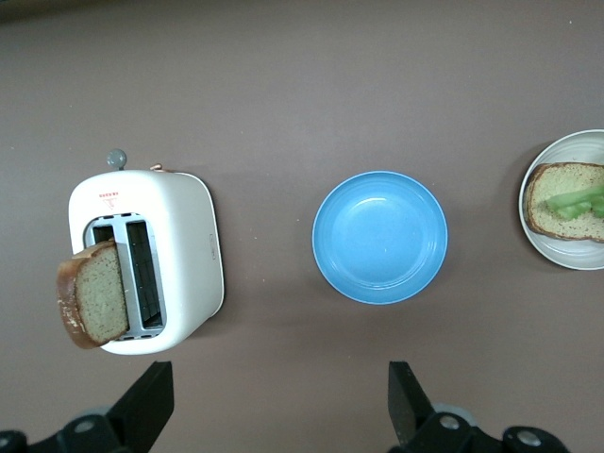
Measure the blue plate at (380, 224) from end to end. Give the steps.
Actual size ≈ 19.5 cm
Endpoints: (312, 237), (446, 237)
Size in pixels = 446 − 312 = 134 px
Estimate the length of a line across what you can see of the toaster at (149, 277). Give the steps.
Actual size ≈ 21.3 cm
Endpoints: (135, 170), (160, 350)
Size in pixels = √((160 − 135)² + (350 − 170)²) = 182 px
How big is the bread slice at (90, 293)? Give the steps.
Actual size ≈ 10.1 cm
Endpoints: (84, 250), (98, 346)
Size in pixels = √((98 − 84)² + (346 − 250)²) = 97 px
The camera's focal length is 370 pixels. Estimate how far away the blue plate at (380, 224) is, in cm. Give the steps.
Depth = focal length × actual size / size in pixels = 370 × 19.5 / 134 = 53.8 cm
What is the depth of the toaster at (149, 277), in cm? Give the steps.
Depth = focal length × actual size / size in pixels = 370 × 21.3 / 182 = 43.3 cm
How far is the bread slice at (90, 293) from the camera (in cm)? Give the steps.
Depth = focal length × actual size / size in pixels = 370 × 10.1 / 97 = 38.5 cm
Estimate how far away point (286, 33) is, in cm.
54.0
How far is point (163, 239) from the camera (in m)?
0.419
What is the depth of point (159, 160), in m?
0.573
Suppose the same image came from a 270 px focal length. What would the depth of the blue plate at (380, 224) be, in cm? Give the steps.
Depth = focal length × actual size / size in pixels = 270 × 19.5 / 134 = 39.3 cm
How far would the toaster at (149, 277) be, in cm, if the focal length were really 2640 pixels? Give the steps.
Depth = focal length × actual size / size in pixels = 2640 × 21.3 / 182 = 309.0 cm
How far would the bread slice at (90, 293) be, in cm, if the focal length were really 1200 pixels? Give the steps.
Depth = focal length × actual size / size in pixels = 1200 × 10.1 / 97 = 124.9 cm
